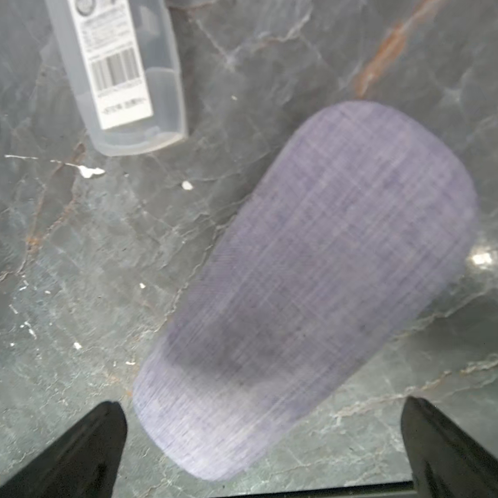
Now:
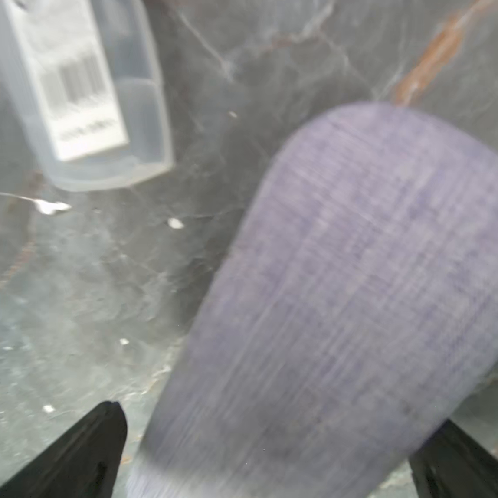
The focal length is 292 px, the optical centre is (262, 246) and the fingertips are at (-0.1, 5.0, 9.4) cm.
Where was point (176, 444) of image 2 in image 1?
[185, 343]
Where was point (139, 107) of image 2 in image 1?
[162, 89]
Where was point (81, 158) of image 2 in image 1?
[118, 127]
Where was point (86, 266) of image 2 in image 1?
[115, 221]
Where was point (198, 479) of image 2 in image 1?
[199, 371]
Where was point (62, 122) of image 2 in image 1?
[105, 99]
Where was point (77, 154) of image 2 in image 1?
[115, 124]
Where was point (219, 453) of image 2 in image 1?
[219, 350]
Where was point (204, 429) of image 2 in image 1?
[211, 331]
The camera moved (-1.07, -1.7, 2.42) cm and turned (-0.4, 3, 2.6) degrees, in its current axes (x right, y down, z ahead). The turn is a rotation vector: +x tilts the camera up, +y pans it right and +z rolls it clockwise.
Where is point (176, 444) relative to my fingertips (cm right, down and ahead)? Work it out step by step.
Match in image 1: (185, 343)
Lens distortion: small
Without the rotation = (185, 343) rotated by (0.4, -3, -2.6) degrees = (173, 346)
Shift in y = 346 - 444 = -98 px
Pixels from centre = 346 - 246 = 100 px
Depth = (focal length × move down - pixels from centre × move ahead) / shift = (292 × (-1.7) - 100 × 2.42) / (-98) = (-496.4 - 242) / (-98) = -738.4 / (-98) = 7.5 cm
Right of the camera ≈ -2.2 cm
Down from the camera ≈ 4.8 cm
From the fingertips = (right, down, depth) - fingertips = (-2.2, 4.8, 7.5) - (-0.1, 5.0, 9.4) = (-2.1, -0.2, -1.9) cm
Is that point where the fingertips would close? maybe
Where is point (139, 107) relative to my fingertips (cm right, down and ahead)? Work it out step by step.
Match in image 1: (162, 89)
Lens distortion: small, but non-square pixels can throw off triangulation
Depth by eye ≈ 7.8 cm
Right of the camera ≈ -3.3 cm
Down from the camera ≈ -3.5 cm
From the fingertips = (right, down, depth) - fingertips = (-3.3, -3.5, 7.8) - (-0.1, 5.0, 9.4) = (-3.2, -8.5, -1.6) cm
Is that point where the fingertips would close? no
